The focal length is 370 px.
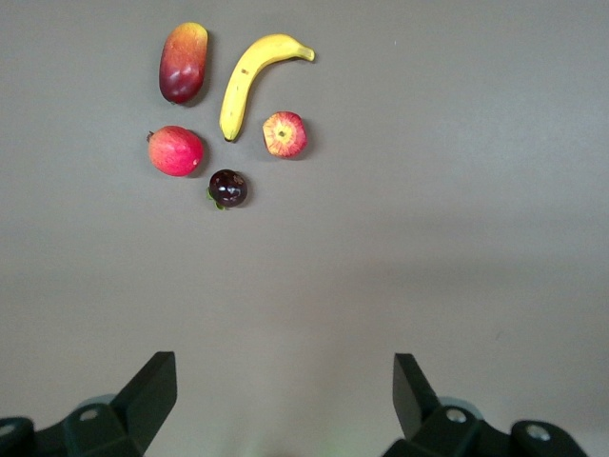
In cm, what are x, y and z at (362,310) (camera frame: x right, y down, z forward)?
(9.6, 13.8, 65.2)

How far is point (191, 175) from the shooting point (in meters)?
0.621

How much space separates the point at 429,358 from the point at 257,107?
20.91 inches

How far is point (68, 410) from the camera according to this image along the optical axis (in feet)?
2.293

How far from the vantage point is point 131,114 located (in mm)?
607

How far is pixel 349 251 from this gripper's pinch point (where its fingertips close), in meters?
0.479

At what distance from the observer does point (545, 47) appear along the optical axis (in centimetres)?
57.4

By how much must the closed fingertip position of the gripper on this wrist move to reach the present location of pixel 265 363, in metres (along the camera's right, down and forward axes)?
(-0.068, 0.177, 0.509)

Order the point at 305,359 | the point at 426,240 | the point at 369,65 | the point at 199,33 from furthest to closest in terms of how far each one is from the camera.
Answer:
the point at 305,359 > the point at 426,240 > the point at 369,65 > the point at 199,33

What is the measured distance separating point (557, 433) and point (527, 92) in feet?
2.071

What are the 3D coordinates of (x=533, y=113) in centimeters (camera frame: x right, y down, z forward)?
(36.4, -19.2, 58.9)

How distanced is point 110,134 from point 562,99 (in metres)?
0.740

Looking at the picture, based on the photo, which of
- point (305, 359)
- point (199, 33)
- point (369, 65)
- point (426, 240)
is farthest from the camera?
point (305, 359)

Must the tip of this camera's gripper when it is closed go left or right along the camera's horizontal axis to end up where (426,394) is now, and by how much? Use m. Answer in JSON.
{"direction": "right", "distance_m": 0.048}

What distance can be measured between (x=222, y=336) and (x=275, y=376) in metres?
0.123

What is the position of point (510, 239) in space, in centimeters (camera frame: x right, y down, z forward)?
(34.5, 1.2, 62.3)

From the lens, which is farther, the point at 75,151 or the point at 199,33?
the point at 75,151

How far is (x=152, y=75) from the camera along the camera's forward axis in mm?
597

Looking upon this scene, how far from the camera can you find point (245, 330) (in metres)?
0.664

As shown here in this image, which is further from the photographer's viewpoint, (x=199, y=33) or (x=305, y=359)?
(x=305, y=359)

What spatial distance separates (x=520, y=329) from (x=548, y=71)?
0.433m

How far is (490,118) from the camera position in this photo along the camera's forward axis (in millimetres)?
592

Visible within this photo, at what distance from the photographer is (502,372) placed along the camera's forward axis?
664 millimetres

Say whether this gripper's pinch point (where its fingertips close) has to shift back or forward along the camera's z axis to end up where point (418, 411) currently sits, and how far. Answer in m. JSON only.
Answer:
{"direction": "back", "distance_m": 0.048}

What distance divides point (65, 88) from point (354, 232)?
0.536 meters

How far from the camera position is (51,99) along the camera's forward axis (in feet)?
1.987

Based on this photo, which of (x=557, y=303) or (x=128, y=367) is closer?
(x=557, y=303)
